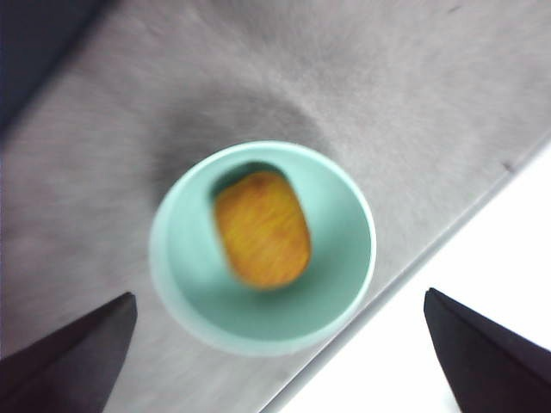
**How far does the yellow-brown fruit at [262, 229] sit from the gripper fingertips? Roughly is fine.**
104 mm

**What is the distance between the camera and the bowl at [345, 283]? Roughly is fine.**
235 mm

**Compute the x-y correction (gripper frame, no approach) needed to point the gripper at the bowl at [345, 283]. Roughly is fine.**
37 mm right, then 55 mm down

